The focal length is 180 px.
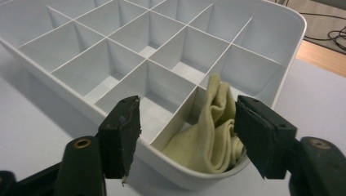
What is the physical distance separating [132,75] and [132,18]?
141 mm

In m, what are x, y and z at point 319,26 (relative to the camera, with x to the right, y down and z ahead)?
(1.314, -0.638, 1.577)

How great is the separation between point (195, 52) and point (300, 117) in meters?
0.155

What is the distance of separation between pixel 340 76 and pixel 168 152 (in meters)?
0.281

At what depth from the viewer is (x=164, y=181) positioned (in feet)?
0.553

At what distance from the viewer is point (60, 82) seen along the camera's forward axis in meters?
0.135

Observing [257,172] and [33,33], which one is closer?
[257,172]

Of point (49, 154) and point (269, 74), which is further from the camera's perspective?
point (269, 74)

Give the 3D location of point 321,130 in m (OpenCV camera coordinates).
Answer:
(0.176, 0.038, 0.208)

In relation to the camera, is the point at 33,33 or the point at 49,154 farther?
the point at 33,33

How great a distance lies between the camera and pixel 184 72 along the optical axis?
0.252m

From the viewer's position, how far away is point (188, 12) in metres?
0.295

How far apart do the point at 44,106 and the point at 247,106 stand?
0.754 feet

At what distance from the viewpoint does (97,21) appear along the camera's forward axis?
10.06 inches

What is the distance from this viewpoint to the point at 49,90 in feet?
0.749

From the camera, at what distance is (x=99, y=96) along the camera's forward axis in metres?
0.224

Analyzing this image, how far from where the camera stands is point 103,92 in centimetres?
22.8
